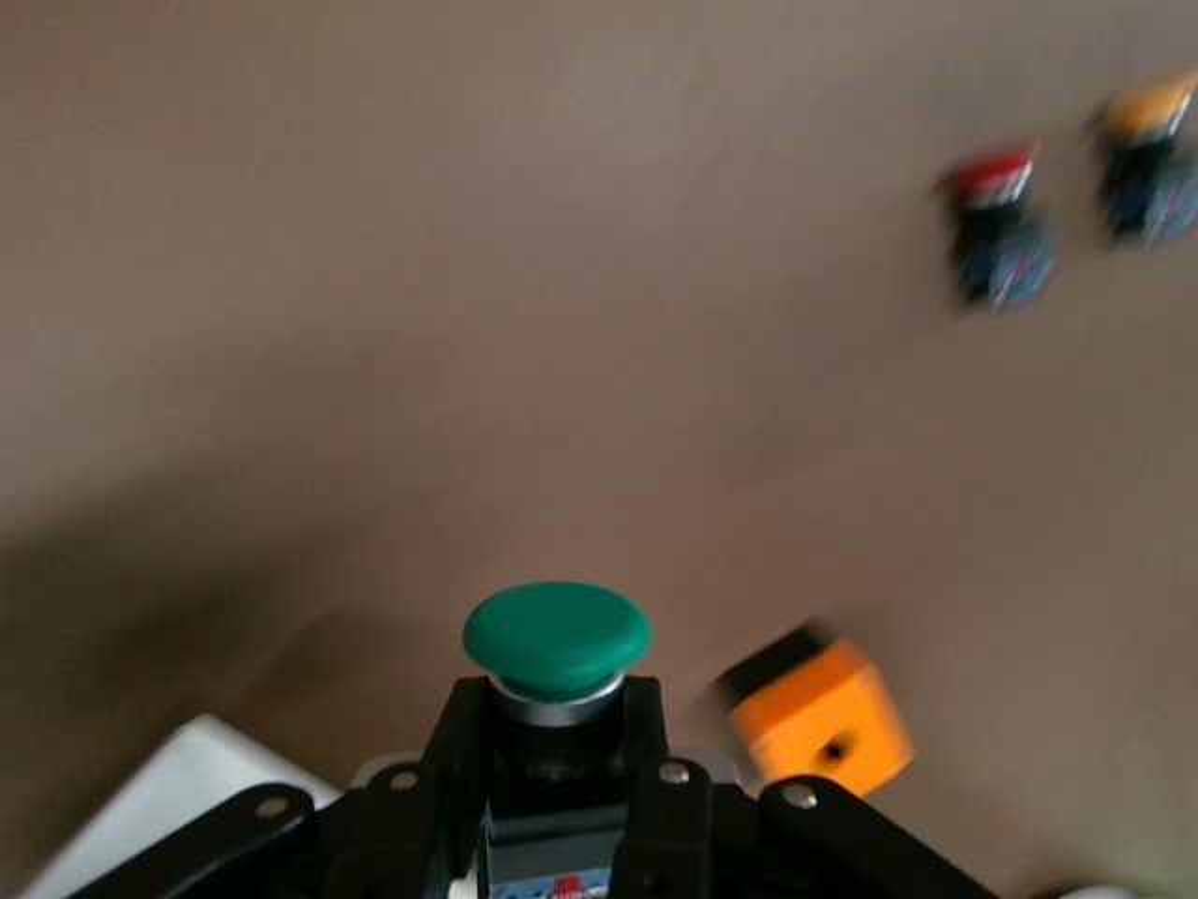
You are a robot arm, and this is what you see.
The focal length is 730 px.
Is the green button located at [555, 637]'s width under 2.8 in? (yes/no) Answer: yes
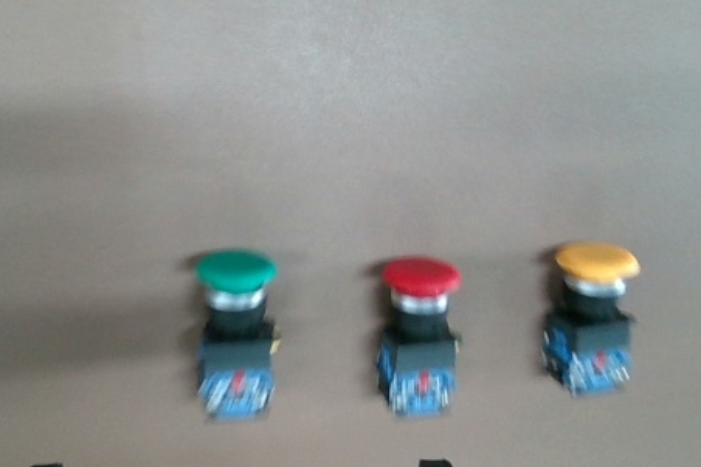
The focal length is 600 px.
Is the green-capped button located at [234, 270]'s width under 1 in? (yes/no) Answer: no
